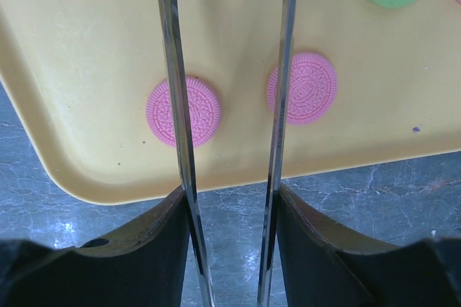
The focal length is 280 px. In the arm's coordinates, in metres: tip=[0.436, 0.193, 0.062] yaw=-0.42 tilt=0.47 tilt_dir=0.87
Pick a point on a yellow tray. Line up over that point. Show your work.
Yellow tray: at (419, 55)
Going straight down, the gripper lands at: (224, 154)
Error right in the picture ≈ 0.124 m
Error up in the picture ≈ 0.062 m
Picture right, in the arm's axes = (cos(yaw), sin(yaw)) = (cos(-0.42), sin(-0.42)) = (0.913, -0.408)
Picture up, in the arm's axes = (-sin(yaw), cos(yaw)) = (0.408, 0.913)
Move = error right × picture right + error up × picture up = 0.124 × (0.913, -0.408) + 0.062 × (0.408, 0.913) = (0.139, 0.006) m
Goal = tip + move = (0.436, 0.193) + (0.139, 0.006) = (0.575, 0.199) m
Distance to move = √(0.139² + 0.006²) = 0.139 m
Lined up before the move (within 0.02 m)? 0.139 ≥ 0.02, so no
